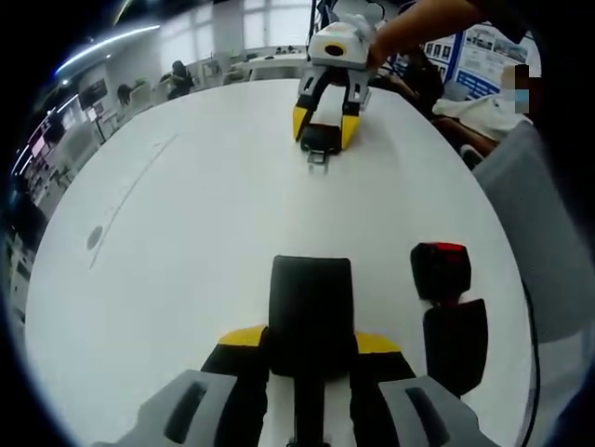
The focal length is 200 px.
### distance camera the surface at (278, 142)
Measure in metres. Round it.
Depth: 0.26 metres.

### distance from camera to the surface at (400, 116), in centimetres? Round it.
It's 38 centimetres away.

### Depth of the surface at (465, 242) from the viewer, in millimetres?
174 millimetres.

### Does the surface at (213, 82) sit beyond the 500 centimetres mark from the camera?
No

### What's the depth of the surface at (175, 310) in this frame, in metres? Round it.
About 0.13 metres from the camera.

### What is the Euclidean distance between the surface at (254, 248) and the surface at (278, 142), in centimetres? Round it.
Around 18 centimetres, point to point.

